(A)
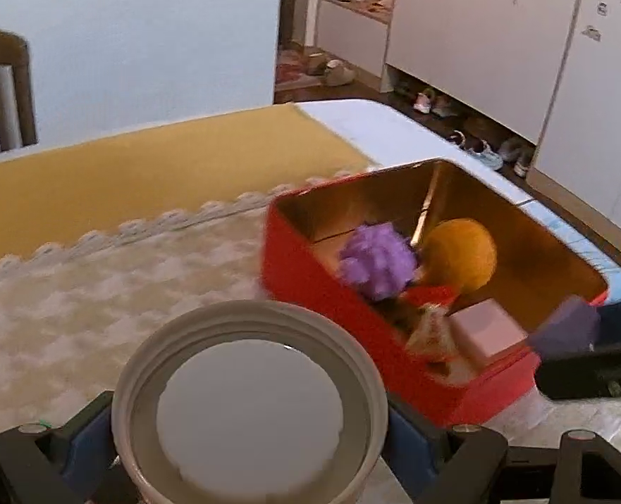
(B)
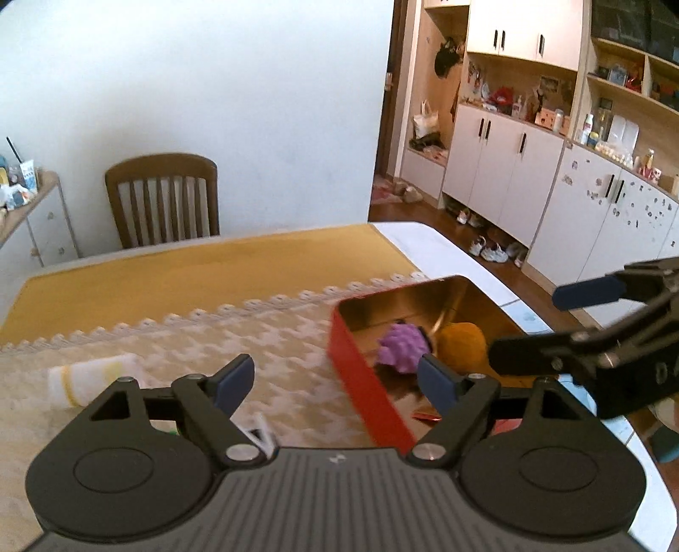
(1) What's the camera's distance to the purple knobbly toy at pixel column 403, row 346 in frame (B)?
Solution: 29.1 centimetres
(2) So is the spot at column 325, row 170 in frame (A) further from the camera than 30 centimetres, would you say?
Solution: Yes
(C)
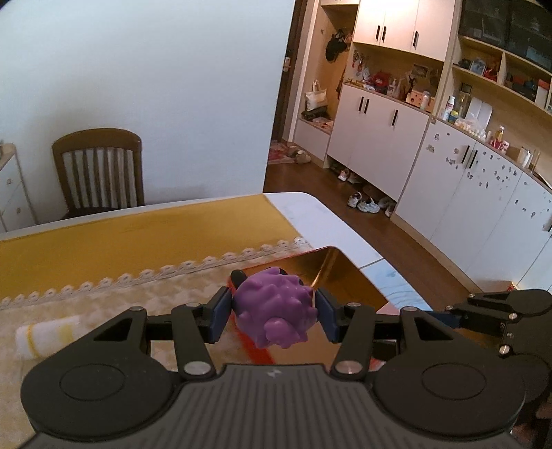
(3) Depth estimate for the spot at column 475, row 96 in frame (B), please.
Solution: 209.0 centimetres
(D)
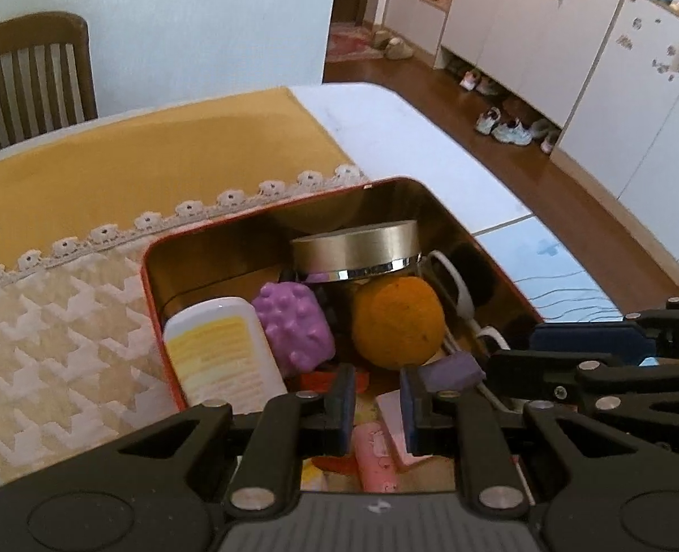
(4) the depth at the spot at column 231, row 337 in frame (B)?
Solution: 34.5 centimetres
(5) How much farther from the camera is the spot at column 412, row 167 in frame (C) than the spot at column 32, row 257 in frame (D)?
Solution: 154.4 centimetres
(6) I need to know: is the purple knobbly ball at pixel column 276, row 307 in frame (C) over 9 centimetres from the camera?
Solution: Yes
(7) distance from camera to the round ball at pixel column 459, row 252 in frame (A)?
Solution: 35.2 centimetres
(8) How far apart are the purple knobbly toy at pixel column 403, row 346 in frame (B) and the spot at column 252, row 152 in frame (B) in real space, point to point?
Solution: 102.6 centimetres
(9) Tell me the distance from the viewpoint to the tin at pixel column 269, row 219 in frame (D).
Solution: 24.3 centimetres
